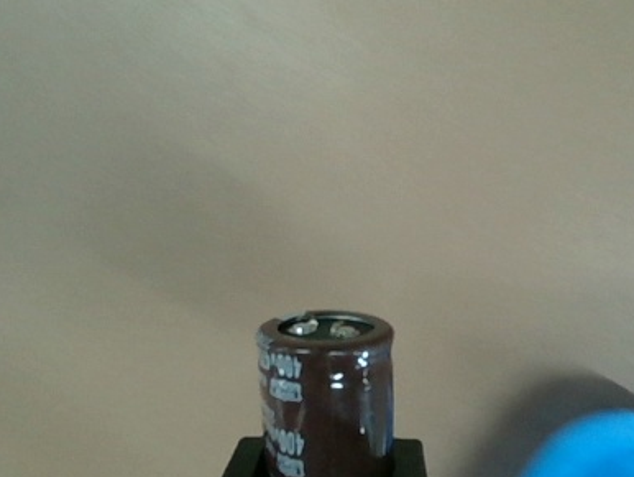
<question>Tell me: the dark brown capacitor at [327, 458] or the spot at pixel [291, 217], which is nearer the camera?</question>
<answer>From the camera's viewpoint, the closer of the dark brown capacitor at [327, 458] and the spot at pixel [291, 217] is the dark brown capacitor at [327, 458].</answer>
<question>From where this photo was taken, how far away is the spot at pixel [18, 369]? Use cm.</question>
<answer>From the viewpoint of this photo, the spot at pixel [18, 369] is 31.7 centimetres away.</answer>
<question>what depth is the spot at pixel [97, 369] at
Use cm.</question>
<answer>Seen from the camera, the spot at pixel [97, 369] lies at a depth of 30.8 centimetres.</answer>
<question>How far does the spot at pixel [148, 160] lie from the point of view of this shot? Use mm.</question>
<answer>Measured from the camera, the spot at pixel [148, 160] is 293 millimetres away.</answer>
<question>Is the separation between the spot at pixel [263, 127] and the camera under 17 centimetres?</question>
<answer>No</answer>
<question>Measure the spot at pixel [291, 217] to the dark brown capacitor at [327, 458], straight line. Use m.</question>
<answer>From the spot at pixel [291, 217] to the dark brown capacitor at [327, 458] it is 0.160 metres.</answer>
